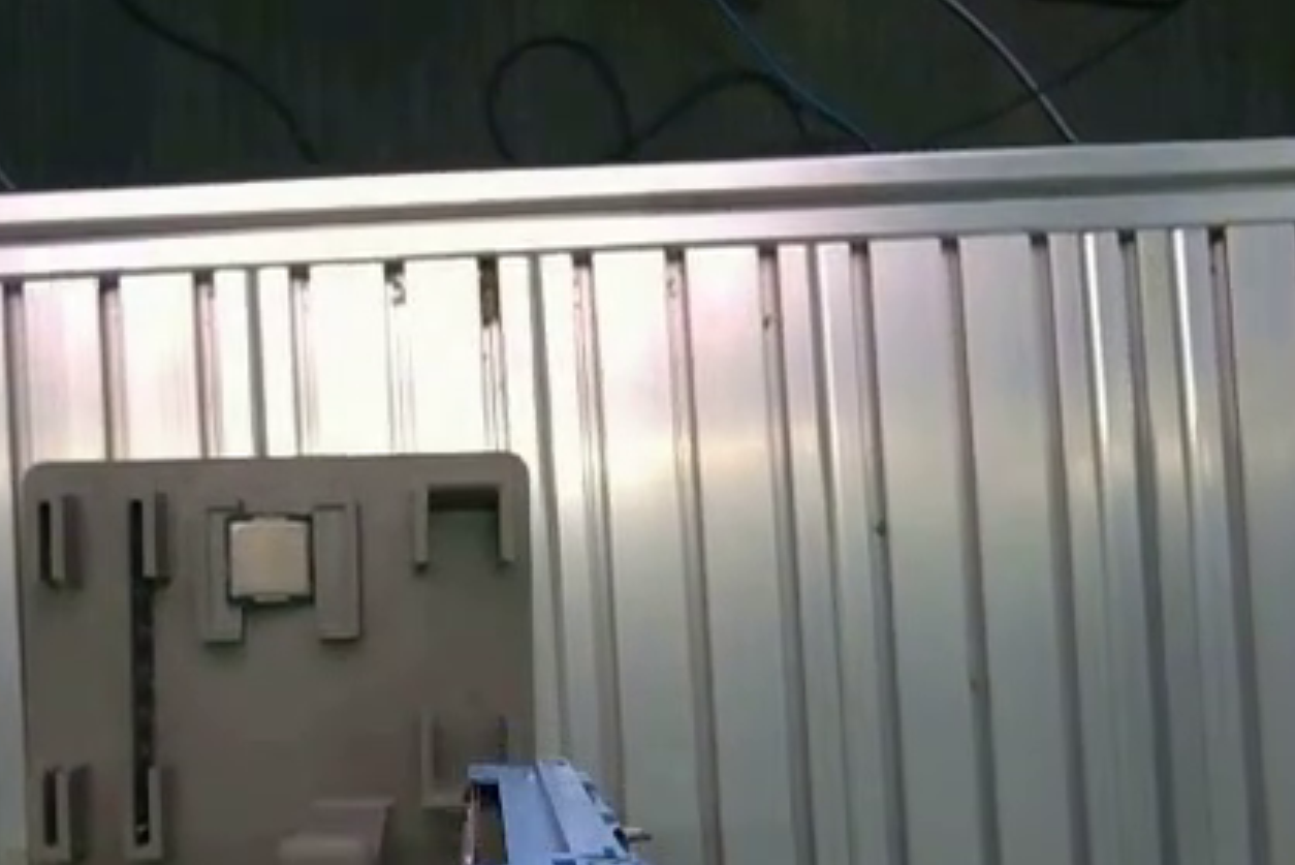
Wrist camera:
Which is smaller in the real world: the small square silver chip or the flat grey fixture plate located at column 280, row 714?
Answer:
the small square silver chip
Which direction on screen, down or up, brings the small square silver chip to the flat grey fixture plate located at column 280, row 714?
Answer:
down
